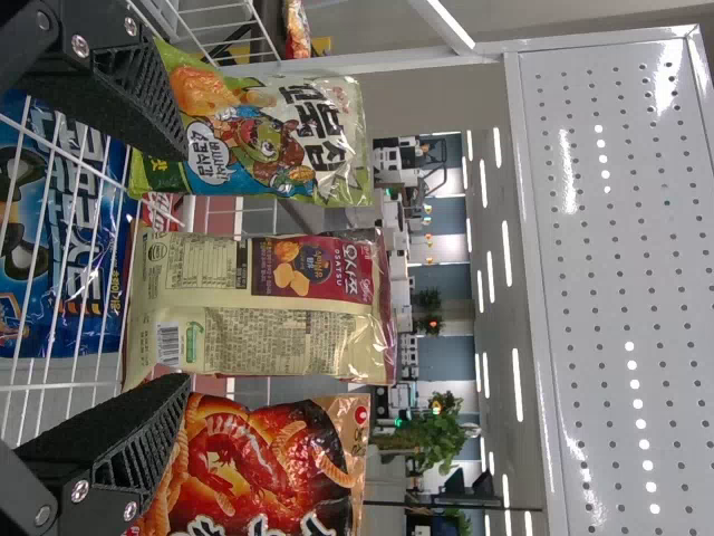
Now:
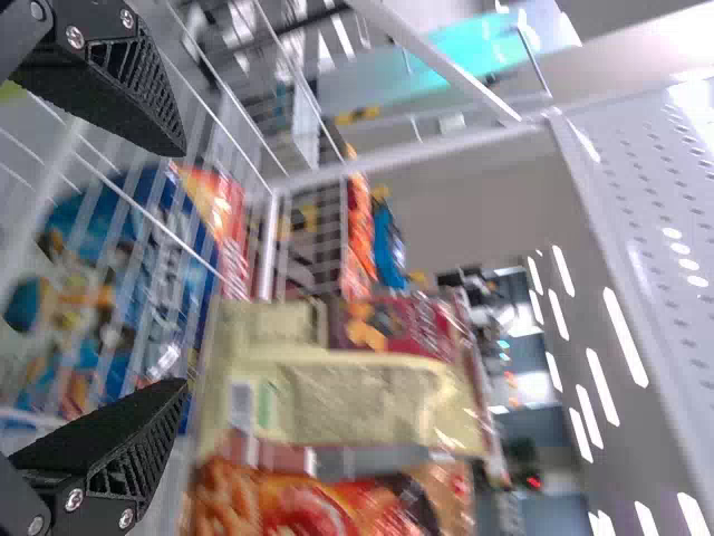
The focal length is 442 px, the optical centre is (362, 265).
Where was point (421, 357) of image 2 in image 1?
[341, 302]
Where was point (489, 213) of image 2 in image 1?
[434, 83]
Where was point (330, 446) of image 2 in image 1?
[251, 375]
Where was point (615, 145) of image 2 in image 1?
[558, 101]
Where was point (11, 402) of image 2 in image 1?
out of view
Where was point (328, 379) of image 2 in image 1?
[252, 321]
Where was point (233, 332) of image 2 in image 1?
[161, 273]
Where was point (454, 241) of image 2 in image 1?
[395, 108]
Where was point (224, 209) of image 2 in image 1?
hidden
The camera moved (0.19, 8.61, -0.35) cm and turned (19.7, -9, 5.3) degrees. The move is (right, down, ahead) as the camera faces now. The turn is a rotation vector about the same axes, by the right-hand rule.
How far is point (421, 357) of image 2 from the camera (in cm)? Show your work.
In image 1: (341, 302)
Lens distortion: small
Without the rotation = (341, 302) rotated by (-19.7, 9, -5.3) degrees = (424, 466)
Disparity in y = 466 - 357 = 109 px
Pixels from centre = 466 - 265 = 201 px
Depth = (focal length * move down - pixels from centre * move ahead) / disparity = (442 * 8.61 - 201 * (-0.35)) / 109 = (3805.62 - (-70.35)) / 109 = 3875.97 / 109 = 35.6 cm
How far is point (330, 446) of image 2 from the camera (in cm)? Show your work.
In image 1: (251, 375)
Lens distortion: small
Without the rotation = (251, 375) rotated by (-19.7, 9, -5.3) degrees = (331, 562)
Disparity in y = 562 - 446 = 116 px
Pixels from centre = 562 - 265 = 297 px
Depth = (focal length * move down - pixels from centre * move ahead) / disparity = (442 * 8.61 - 297 * (-0.35)) / 116 = (3805.62 - (-103.95)) / 116 = 3909.57 / 116 = 33.7 cm
